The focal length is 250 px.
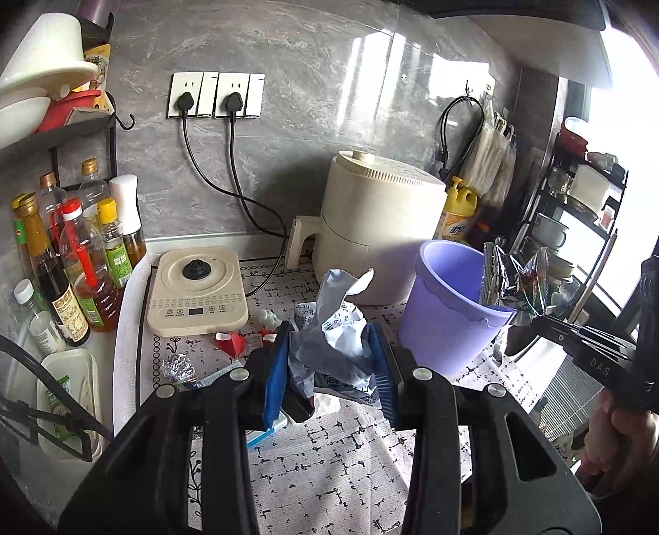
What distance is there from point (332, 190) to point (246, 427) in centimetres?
40.6

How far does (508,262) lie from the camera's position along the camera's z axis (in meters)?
0.20

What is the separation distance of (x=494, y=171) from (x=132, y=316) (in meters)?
0.97

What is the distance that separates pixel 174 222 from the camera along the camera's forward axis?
0.46m

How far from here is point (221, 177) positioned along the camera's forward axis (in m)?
0.45

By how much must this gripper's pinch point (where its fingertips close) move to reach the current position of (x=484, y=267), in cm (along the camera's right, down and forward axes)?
(15.4, -3.1, 8.5)

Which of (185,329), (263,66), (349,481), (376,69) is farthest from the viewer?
(376,69)

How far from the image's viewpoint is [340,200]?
0.40 meters

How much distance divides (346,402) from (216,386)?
28.7 centimetres

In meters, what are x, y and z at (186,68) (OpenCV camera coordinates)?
(-0.254, -0.349, 0.296)

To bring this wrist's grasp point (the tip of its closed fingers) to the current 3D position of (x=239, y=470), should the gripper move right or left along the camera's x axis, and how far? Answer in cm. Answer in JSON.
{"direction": "left", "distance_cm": 2.0}

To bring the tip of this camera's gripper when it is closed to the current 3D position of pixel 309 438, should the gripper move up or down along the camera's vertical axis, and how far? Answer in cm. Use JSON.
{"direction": "down", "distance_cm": 18.0}

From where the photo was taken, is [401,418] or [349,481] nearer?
[401,418]

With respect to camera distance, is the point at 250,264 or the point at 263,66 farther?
the point at 250,264

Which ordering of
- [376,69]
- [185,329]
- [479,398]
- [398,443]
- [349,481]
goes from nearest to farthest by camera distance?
1. [479,398]
2. [349,481]
3. [398,443]
4. [185,329]
5. [376,69]

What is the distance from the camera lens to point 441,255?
42.0 cm

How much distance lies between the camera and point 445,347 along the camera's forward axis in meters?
0.33

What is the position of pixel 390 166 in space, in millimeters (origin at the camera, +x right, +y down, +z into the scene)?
(112, -176, 424)

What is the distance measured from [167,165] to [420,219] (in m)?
0.47

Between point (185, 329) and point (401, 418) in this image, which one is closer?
point (401, 418)

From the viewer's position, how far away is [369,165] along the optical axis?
371mm

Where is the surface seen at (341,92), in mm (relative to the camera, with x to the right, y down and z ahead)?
(27, -358, 442)

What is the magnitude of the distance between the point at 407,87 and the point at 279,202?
42.0 cm

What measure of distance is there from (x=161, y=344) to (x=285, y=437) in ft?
0.76

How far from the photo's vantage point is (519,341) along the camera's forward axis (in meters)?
0.47

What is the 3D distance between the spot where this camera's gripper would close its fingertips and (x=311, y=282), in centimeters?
39.0

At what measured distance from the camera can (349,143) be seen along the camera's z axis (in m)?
0.52
